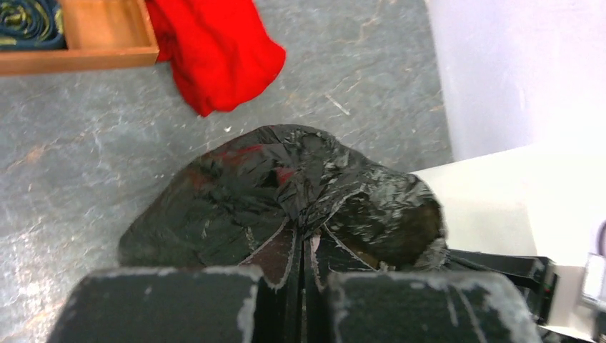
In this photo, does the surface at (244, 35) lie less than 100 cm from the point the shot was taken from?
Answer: yes
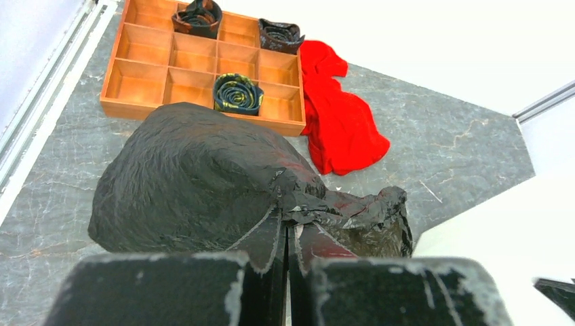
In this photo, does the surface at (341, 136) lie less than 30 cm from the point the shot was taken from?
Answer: no
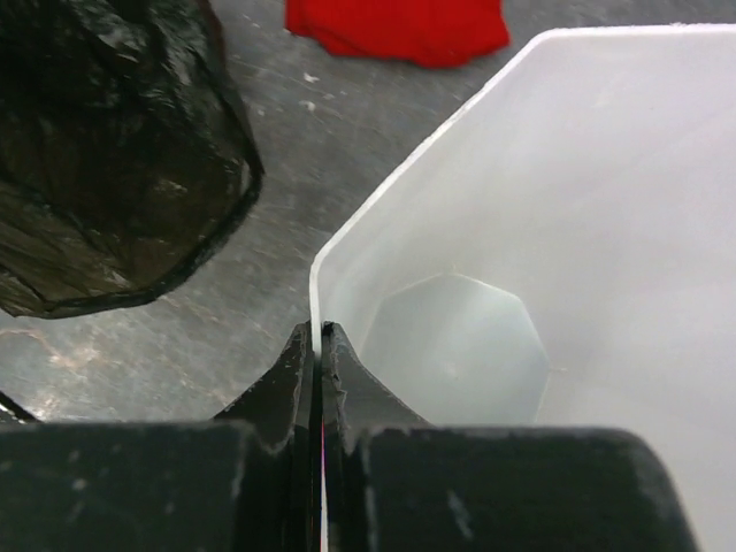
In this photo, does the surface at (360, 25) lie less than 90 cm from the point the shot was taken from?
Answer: yes
